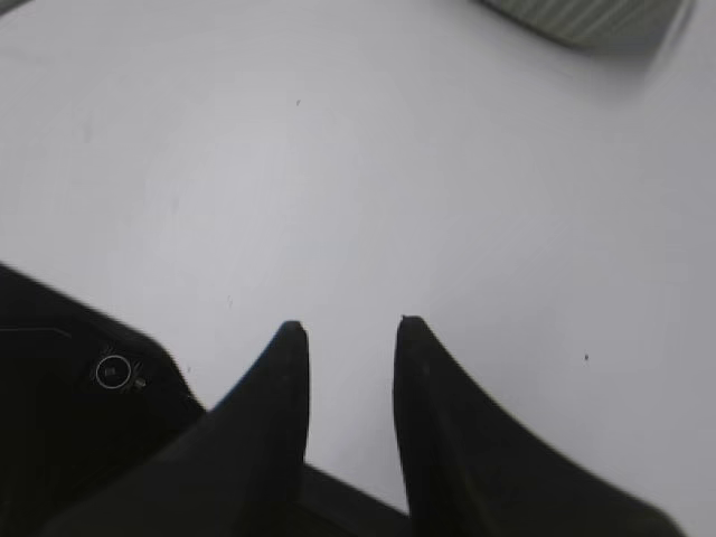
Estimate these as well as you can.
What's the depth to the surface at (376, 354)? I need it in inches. 13.1
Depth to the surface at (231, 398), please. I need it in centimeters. 8.6
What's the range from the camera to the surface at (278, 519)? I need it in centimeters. 7.7
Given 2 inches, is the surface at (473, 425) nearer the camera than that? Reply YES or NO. NO
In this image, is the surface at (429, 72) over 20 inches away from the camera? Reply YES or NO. NO
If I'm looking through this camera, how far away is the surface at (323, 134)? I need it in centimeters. 35.2
